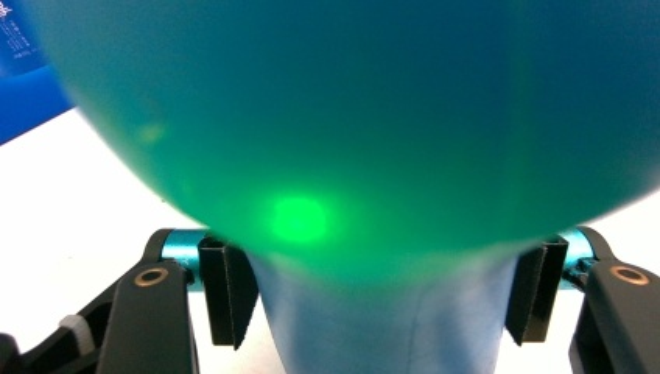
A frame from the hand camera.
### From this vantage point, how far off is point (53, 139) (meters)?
0.305 meters or so.

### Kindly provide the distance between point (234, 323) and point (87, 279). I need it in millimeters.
That's roughly 157 millimeters.

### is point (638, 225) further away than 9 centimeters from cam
Yes.

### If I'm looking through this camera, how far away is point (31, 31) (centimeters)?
30.2 centimeters or so.

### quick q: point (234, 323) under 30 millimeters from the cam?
No.

